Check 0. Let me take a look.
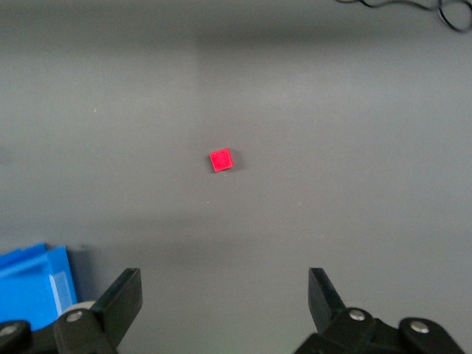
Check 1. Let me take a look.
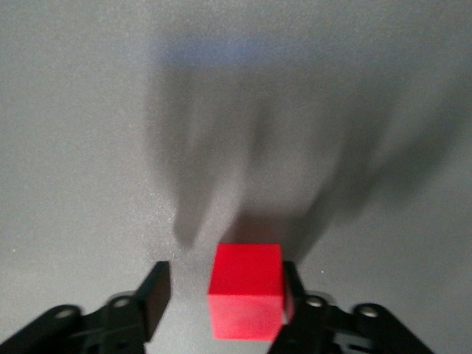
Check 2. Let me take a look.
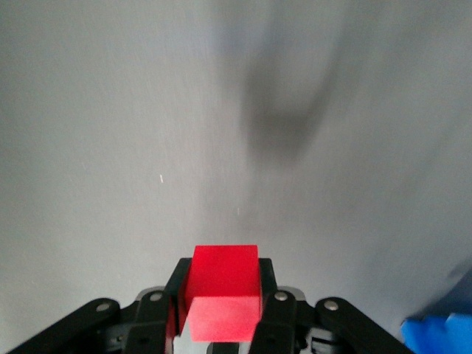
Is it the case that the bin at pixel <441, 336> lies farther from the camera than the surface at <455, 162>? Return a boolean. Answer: True
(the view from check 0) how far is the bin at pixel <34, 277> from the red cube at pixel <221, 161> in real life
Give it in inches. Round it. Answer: 18 inches.
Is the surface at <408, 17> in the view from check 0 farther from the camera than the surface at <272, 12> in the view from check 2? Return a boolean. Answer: True
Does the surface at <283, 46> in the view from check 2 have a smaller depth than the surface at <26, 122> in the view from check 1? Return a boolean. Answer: False
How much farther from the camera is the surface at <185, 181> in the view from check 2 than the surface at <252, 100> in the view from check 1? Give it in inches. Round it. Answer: 4 inches.
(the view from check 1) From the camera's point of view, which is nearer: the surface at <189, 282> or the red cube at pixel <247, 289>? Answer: The red cube at pixel <247, 289>.
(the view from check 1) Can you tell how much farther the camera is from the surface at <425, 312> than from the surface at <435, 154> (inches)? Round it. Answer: 2 inches.
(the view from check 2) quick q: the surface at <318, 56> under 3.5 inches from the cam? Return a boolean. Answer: False
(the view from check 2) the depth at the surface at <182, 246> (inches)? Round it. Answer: 11 inches.
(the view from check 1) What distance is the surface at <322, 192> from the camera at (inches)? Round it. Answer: 5 inches.
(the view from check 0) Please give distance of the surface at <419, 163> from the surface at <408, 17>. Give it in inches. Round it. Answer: 11 inches.
